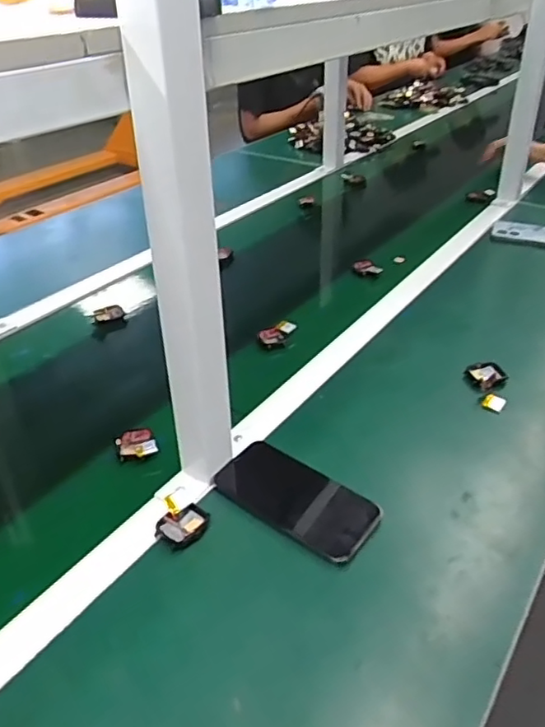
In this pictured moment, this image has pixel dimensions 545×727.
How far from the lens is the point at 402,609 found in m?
0.50

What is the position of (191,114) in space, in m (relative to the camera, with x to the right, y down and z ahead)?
(-0.059, -0.180, 0.427)

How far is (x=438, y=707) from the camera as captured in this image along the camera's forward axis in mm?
437

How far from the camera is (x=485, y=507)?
584 millimetres

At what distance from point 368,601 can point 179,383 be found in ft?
0.81

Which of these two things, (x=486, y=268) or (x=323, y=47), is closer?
(x=323, y=47)

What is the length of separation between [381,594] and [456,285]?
2.015 ft

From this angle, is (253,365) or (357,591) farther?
(253,365)

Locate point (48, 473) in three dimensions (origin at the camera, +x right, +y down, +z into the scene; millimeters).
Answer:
(-339, 166, 925)

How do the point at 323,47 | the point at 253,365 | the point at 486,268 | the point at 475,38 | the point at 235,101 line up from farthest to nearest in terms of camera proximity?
the point at 475,38 > the point at 235,101 > the point at 486,268 > the point at 253,365 > the point at 323,47

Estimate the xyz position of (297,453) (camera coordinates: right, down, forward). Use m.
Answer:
(0.026, 0.091, 0.617)

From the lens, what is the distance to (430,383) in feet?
2.25

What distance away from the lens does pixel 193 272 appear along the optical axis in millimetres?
482

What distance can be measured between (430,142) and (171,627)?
6.872 ft

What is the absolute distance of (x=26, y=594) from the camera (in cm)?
52.6

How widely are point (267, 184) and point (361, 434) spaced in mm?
1123

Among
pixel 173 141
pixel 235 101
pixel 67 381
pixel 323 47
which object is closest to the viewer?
pixel 173 141

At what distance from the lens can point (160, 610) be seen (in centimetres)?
48.9

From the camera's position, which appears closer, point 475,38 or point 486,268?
point 486,268

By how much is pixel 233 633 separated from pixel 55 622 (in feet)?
0.47

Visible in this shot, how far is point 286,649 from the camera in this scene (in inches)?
18.37

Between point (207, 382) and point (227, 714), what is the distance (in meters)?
0.26

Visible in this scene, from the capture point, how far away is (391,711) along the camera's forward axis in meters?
0.44
